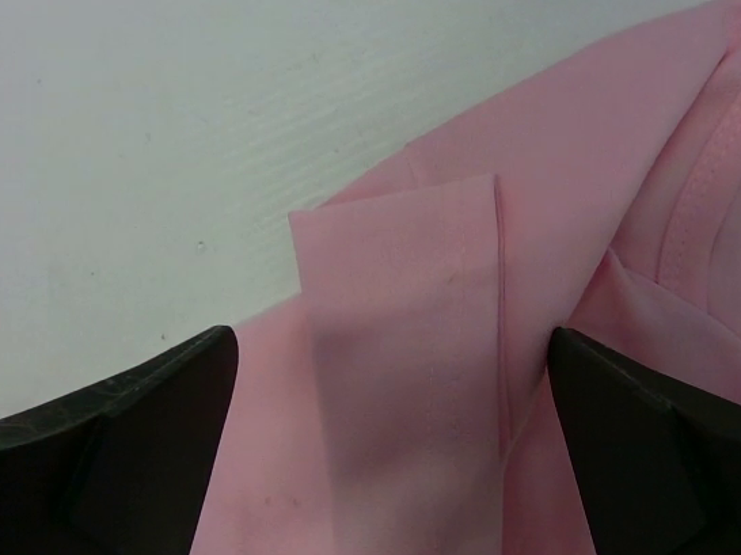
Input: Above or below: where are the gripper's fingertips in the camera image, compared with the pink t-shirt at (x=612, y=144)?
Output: Below.
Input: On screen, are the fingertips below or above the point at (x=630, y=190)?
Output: Below.
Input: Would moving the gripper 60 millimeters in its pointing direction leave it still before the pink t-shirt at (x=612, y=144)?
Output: No.
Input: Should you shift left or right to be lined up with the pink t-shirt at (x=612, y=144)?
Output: Right.
